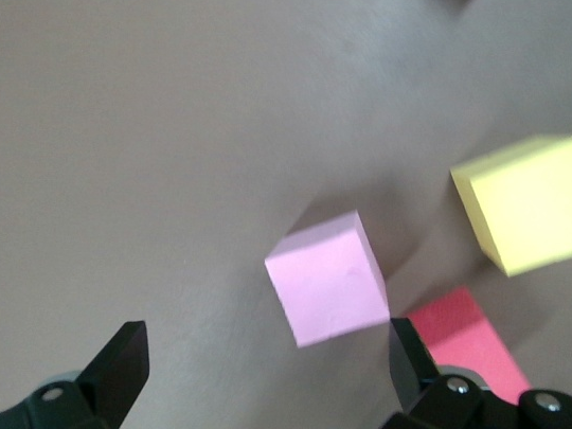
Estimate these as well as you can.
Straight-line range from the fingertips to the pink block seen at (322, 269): 10 centimeters.
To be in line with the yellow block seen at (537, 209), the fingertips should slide 15 centimeters right.
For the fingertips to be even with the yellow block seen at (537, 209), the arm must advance 7 centimeters.
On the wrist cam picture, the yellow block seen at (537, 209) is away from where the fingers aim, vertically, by 3 centimeters up.
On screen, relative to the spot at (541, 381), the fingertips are higher.
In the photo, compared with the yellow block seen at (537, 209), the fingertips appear lower.
